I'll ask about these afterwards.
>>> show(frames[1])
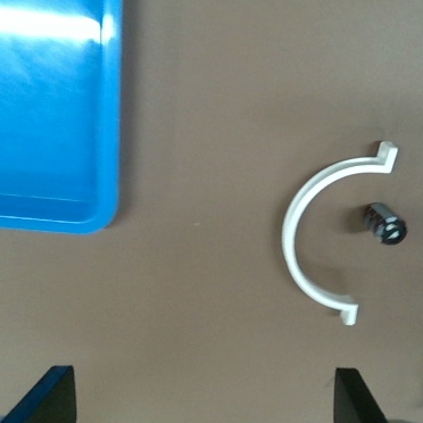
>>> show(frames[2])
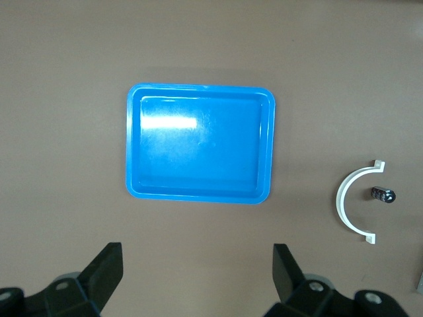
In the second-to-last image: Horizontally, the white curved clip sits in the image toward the right.
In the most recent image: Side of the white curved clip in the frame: right.
